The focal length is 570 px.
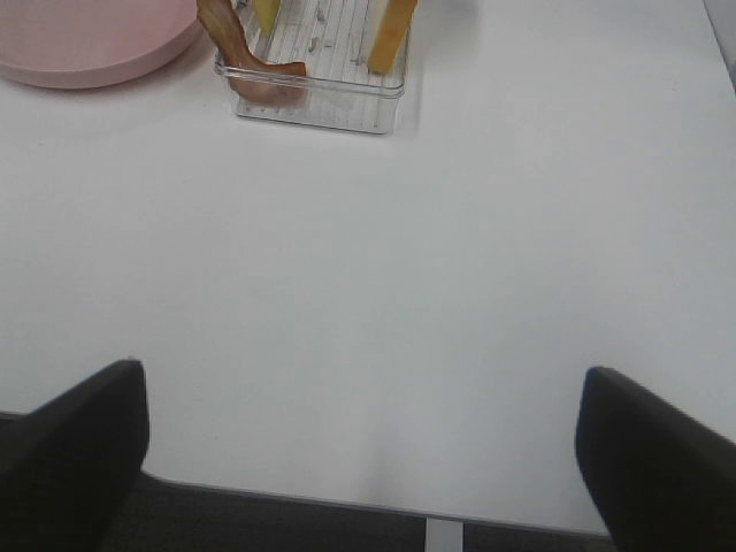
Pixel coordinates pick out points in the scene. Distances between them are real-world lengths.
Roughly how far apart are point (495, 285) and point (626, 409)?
0.888 feet

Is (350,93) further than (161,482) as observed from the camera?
Yes

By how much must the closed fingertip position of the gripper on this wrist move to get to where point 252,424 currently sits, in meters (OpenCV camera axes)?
(-0.064, 0.062, 0.196)

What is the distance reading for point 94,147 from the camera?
16.11 inches

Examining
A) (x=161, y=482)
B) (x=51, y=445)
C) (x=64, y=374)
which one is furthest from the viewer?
(x=64, y=374)

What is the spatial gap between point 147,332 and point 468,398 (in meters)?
0.191

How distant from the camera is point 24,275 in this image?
0.355 m

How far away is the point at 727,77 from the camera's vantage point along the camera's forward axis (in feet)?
1.615

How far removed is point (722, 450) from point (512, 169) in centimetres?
35.4

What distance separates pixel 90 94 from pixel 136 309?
7.45 inches

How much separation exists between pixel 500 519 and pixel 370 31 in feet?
1.264

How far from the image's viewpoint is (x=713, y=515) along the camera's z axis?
8.1 cm

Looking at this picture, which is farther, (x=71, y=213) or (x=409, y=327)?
(x=71, y=213)

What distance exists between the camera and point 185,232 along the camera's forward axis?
1.238 feet

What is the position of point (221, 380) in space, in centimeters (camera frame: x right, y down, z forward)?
(-8.4, 7.1, 32.8)

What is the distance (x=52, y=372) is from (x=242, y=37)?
0.250 m

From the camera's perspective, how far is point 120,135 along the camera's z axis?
41.7 centimetres

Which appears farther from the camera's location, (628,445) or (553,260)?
(553,260)

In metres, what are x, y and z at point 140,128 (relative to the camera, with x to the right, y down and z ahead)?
(-0.165, -0.092, 0.421)

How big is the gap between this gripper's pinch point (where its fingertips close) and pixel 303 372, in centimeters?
22.0

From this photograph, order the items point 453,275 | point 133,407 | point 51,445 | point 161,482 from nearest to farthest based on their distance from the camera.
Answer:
point 51,445 < point 133,407 < point 161,482 < point 453,275

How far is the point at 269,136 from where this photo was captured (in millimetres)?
426

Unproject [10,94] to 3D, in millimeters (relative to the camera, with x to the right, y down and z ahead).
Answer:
(-264, -118, 430)

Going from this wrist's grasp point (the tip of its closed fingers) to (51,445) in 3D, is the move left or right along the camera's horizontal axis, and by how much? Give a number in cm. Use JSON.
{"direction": "left", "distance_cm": 4.6}

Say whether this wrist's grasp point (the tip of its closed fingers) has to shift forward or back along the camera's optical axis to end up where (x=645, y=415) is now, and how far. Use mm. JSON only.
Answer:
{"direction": "back", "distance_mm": 23}

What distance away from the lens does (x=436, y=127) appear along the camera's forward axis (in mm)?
441

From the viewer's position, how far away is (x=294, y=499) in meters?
0.300
